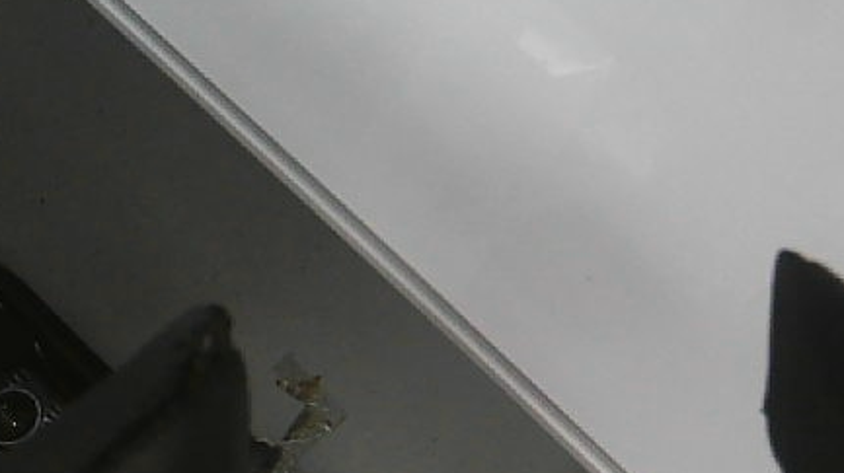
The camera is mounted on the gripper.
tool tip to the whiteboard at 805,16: 24.4 cm
